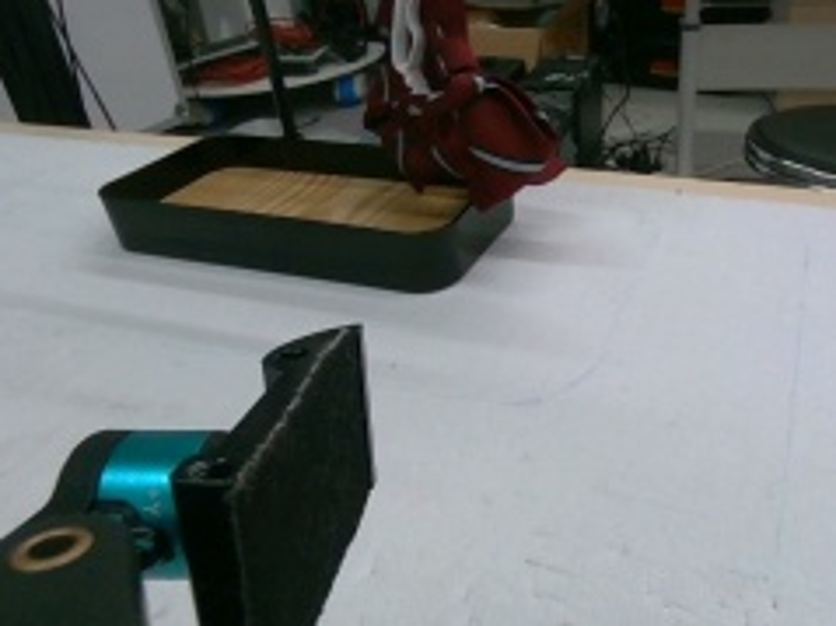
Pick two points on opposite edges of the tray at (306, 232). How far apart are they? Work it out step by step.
Actual span: about 20.3 cm
Opposite edges: (115, 178), (499, 235)
Apparent span = sqrt((499 - 115)^2 + (235 - 178)^2) = 388 px
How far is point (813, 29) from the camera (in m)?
1.77
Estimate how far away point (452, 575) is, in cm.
21.0
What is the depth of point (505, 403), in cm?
26.7
